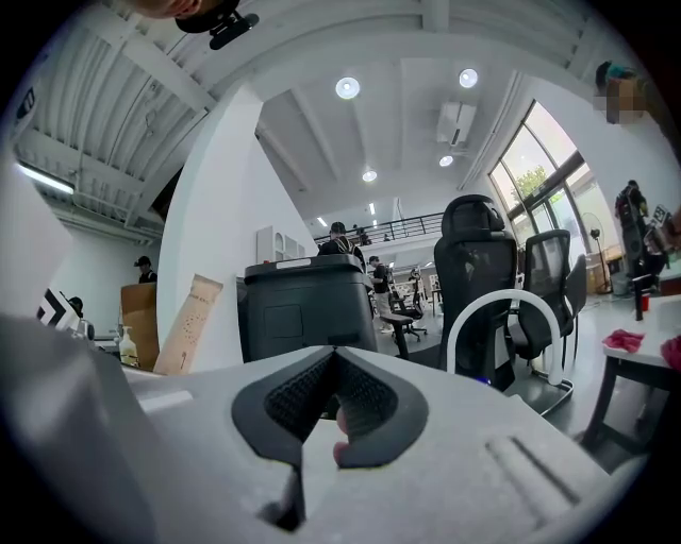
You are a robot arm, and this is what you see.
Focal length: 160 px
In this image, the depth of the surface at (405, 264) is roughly 541 cm.
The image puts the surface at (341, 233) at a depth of 194 cm.
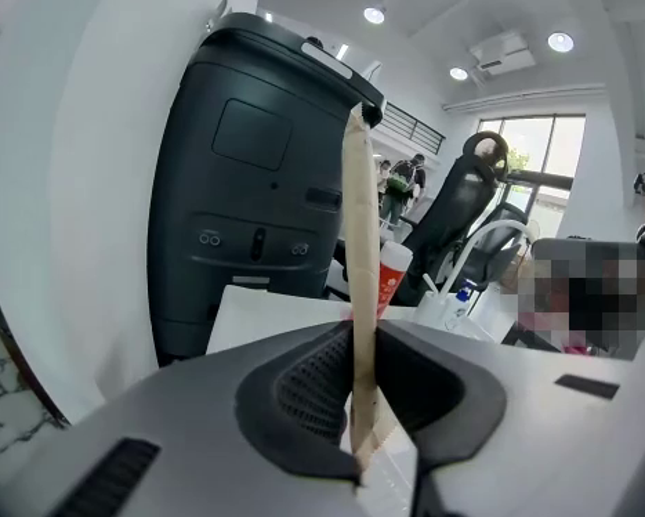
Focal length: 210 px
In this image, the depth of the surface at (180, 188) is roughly 40 cm.
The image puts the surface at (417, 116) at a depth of 438 cm.
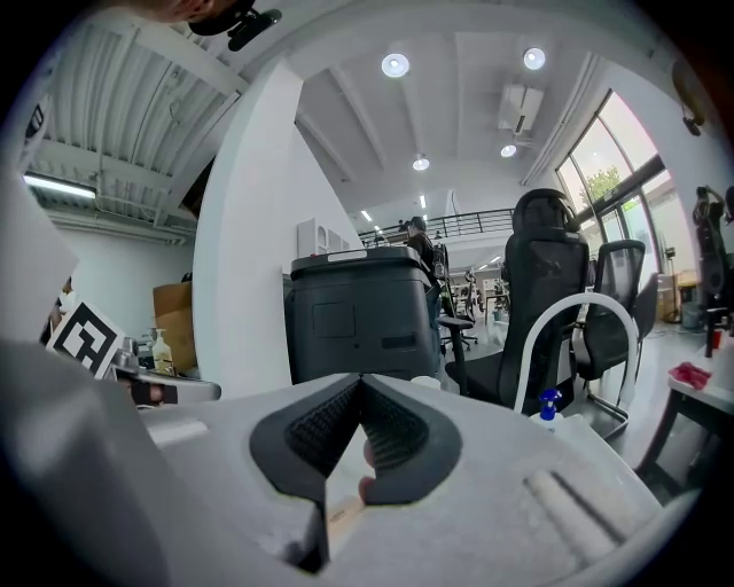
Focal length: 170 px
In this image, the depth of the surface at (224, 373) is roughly 36 cm.
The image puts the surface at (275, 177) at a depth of 58 cm.
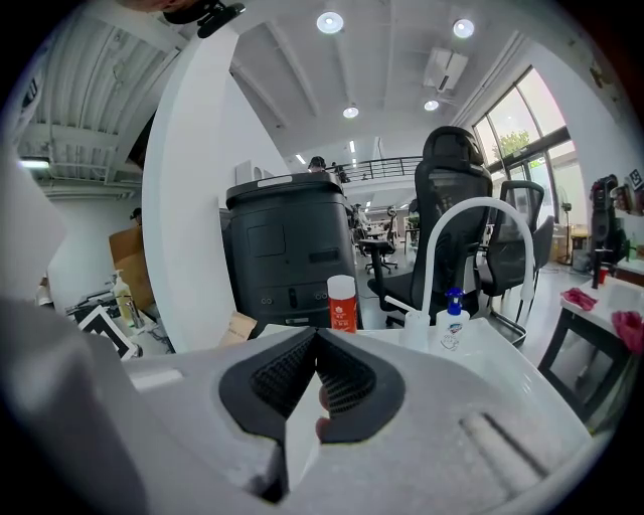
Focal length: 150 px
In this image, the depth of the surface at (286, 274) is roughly 59 cm.
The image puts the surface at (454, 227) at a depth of 46 cm.
